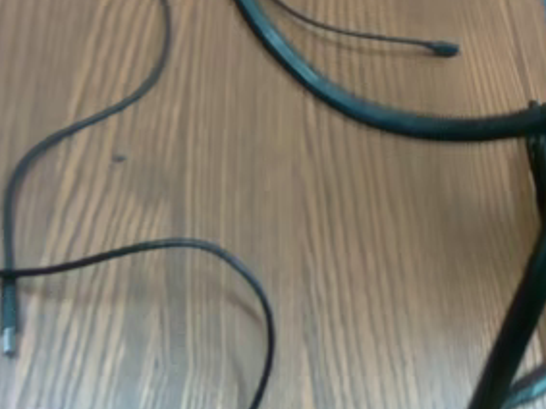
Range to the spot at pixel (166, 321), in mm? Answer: Approximately 402 millimetres
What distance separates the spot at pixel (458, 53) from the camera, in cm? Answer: Approximately 56.7 centimetres
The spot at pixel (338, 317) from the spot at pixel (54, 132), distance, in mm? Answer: Approximately 226 millimetres
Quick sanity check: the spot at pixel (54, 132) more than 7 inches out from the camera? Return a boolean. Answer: True
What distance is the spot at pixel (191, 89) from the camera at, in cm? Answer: Approximately 49.0 centimetres
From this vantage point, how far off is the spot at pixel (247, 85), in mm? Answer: Approximately 502 millimetres
